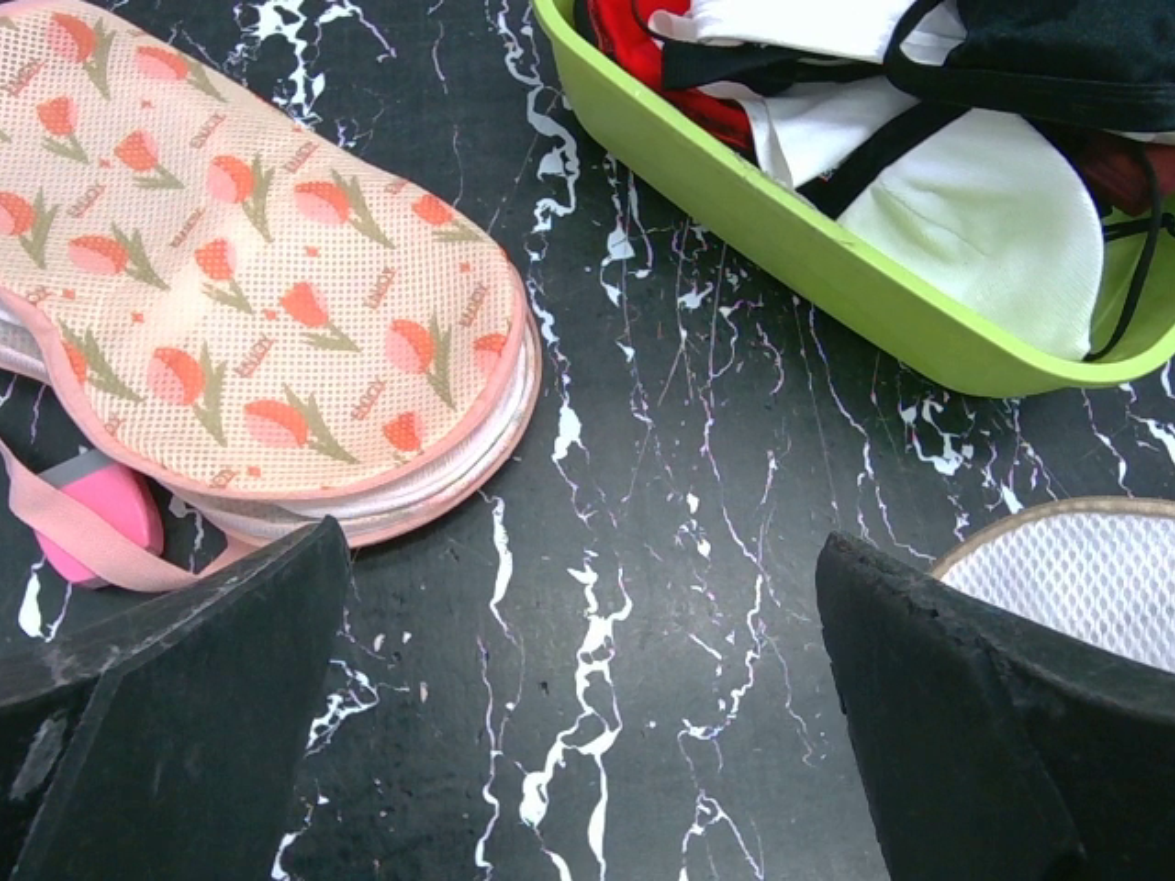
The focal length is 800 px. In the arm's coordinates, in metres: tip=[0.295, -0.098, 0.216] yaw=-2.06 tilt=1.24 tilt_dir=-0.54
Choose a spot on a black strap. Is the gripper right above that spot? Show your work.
Black strap: at (832, 191)
Spot straight below the gripper: (530, 662)
Error right in the image ~ 0.136 m
Error up in the image ~ 0.213 m
Image right, in the arm's axes = (cos(yaw), sin(yaw)) = (cos(-2.06), sin(-2.06)) = (-0.470, -0.883)
Image up, in the arm's axes = (-sin(yaw), cos(yaw)) = (0.883, -0.470)
Move = error right * image right + error up * image up = 0.136 * (-0.470, -0.883) + 0.213 * (0.883, -0.470) = (0.124, -0.220) m
Target = tip + move = (0.295, -0.098) + (0.124, -0.220) = (0.419, -0.318) m
Length of the move = sqrt(0.124**2 + (-0.220)**2) = 0.253 m
Lined up (within 0.02 m)? 0.253 >= 0.02, so no
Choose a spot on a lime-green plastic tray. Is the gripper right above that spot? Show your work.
Lime-green plastic tray: at (858, 285)
Spot straight below the gripper: (530, 662)
Error right in the image ~ 0.142 m
Error up in the image ~ 0.162 m
Image right, in the arm's axes = (cos(yaw), sin(yaw)) = (cos(-2.06), sin(-2.06)) = (-0.470, -0.883)
Image up, in the arm's axes = (-sin(yaw), cos(yaw)) = (0.883, -0.470)
Move = error right * image right + error up * image up = 0.142 * (-0.470, -0.883) + 0.162 * (0.883, -0.470) = (0.076, -0.202) m
Target = tip + move = (0.295, -0.098) + (0.076, -0.202) = (0.371, -0.300) m
Length of the move = sqrt(0.076**2 + (-0.202)**2) = 0.216 m
Lined up (within 0.02 m)? 0.216 >= 0.02, so no
